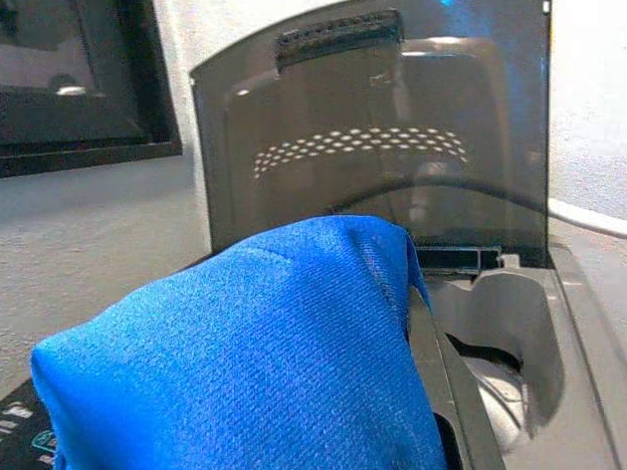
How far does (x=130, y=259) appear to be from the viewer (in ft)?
2.042

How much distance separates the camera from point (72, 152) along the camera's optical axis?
0.564m

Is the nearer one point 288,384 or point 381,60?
point 288,384

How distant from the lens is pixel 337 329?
0.067 m

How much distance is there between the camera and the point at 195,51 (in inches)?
27.11

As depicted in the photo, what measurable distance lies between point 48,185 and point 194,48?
0.330 m

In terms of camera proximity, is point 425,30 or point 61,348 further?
point 425,30

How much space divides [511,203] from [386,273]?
0.379m

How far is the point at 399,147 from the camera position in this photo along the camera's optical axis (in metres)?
0.447

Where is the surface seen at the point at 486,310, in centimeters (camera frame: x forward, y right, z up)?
(39.8, 17.0, -7.4)

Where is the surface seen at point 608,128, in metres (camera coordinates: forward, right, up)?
(0.464, 0.339, 0.123)

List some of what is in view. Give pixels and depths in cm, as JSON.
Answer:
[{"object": "raised smoked lid", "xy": [395, 127], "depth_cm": 44.3}, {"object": "blue garment", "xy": [245, 368], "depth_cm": 6.2}]

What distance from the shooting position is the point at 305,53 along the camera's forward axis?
1.495ft

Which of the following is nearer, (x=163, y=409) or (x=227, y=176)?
(x=163, y=409)

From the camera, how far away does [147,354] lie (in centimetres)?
6.6

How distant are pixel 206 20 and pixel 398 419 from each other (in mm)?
747

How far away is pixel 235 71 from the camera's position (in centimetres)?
50.2

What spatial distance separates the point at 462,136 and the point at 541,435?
0.990 ft
